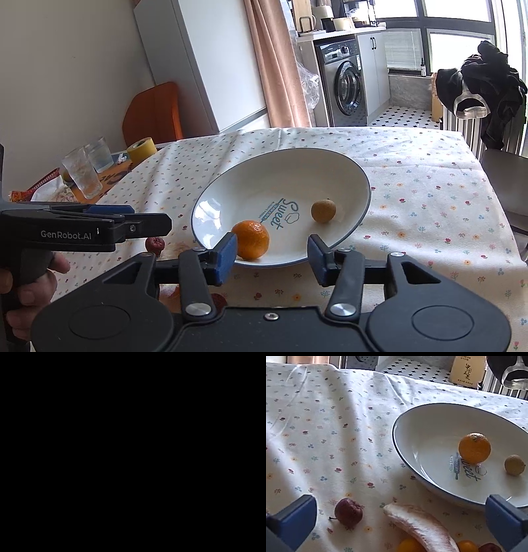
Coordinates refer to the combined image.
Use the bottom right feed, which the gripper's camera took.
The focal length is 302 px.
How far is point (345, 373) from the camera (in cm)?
53.1
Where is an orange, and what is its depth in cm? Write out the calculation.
Location: (474, 447)
Opposite edges: (461, 461), (485, 437)
Apparent span = sqrt((485 - 461)**2 + (461 - 437)**2) = 34 px
Real span ~ 4.3 cm
Distance = focal length * real span / apparent span = 302 * 4.3 / 34 = 38.2 cm
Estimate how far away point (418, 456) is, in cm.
36.3
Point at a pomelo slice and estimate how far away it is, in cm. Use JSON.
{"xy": [426, 535], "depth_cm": 23.5}
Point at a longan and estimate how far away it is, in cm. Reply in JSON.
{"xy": [515, 465], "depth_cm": 36.5}
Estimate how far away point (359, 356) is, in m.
1.94
